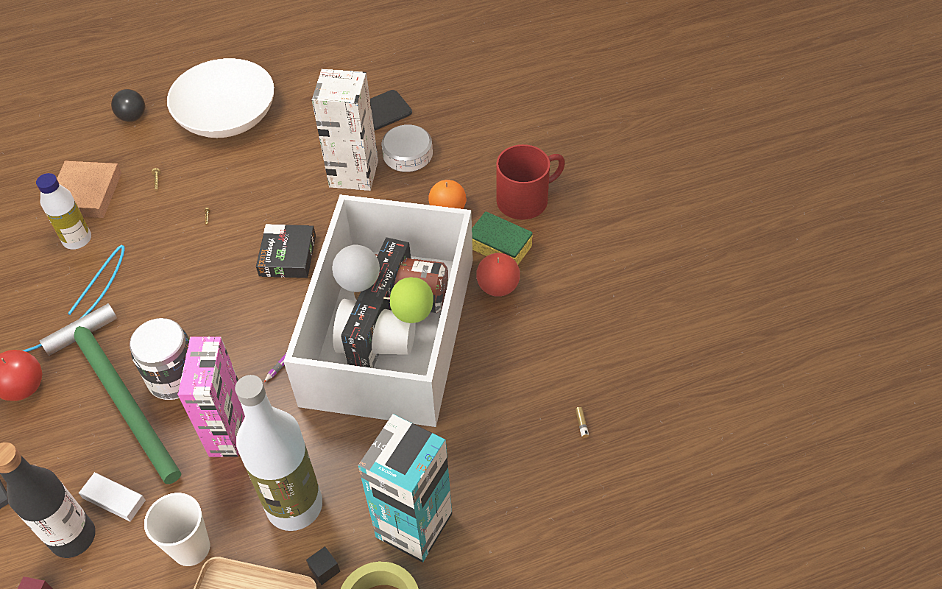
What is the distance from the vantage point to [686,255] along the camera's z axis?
1568 mm

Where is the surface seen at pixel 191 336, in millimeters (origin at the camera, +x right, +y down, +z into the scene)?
(-418, 62, 1496)

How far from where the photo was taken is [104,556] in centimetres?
129.4

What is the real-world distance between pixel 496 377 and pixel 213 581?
0.471m

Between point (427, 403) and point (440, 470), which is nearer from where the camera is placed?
point (440, 470)

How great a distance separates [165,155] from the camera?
1.721 metres

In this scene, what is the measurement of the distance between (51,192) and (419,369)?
0.620 m

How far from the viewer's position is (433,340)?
147.9 cm

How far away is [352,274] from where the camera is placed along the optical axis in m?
1.386

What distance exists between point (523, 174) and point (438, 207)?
0.229 meters

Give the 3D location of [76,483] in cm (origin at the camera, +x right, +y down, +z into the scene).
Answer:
(-53.6, 25.6, 135.6)

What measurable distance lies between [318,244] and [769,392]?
0.725 m

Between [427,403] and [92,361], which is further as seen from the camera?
[92,361]

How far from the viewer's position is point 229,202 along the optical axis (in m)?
1.653

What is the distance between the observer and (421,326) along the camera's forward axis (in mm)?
1494

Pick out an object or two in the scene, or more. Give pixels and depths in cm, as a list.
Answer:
- bottle [276,459]: 115.8 cm
- cup [176,526]: 128.7 cm

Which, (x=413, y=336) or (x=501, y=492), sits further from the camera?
(x=413, y=336)

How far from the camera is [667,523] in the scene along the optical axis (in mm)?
1304
